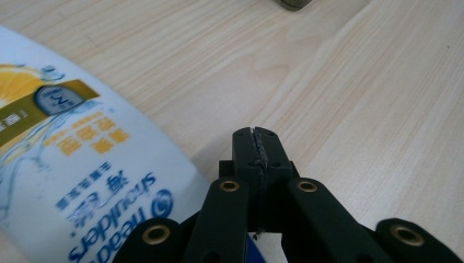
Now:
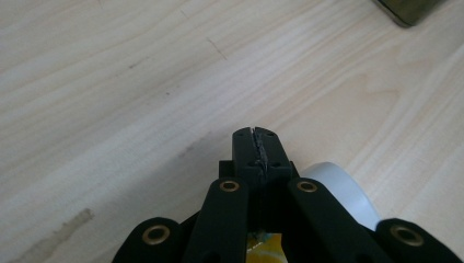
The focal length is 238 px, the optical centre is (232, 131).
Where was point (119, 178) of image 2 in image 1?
out of view
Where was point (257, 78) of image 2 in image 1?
[138, 67]
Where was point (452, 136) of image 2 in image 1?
[344, 102]
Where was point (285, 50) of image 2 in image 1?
[169, 39]
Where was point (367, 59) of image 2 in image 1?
[255, 40]
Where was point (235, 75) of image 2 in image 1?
[114, 66]
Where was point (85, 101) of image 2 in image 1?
out of view
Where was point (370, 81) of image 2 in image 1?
[259, 59]
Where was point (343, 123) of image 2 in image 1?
[229, 100]
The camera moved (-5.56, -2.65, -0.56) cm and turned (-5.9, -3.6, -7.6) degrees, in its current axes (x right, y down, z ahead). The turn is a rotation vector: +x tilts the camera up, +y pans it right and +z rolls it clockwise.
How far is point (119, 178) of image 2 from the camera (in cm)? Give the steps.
In image 1: out of view, so can't triangulate
Estimated depth ≈ 11.7 cm
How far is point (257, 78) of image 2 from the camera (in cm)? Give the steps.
In image 1: (138, 67)
Lens distortion: small
Corrected for the turn = (138, 67) rotated by (5.9, 3.6, 7.6) degrees = (163, 30)
Disparity in x = 163 - 257 = -94 px
Pixels from centre = 163 - 232 = -69 px
Depth = (focal length · move right - pixels from centre · move ahead) / disparity = (238 · (-5.56) - (-69) · (-0.56)) / (-94) = (-1323.28 - 38.64) / (-94) = -1361.92 / (-94) = 14.5 cm
